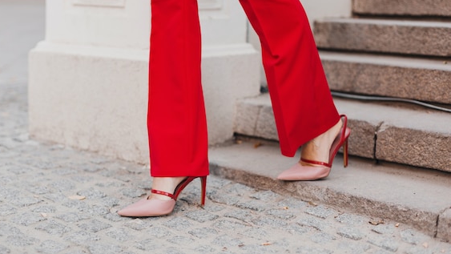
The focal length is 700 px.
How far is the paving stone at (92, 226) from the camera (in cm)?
242.4
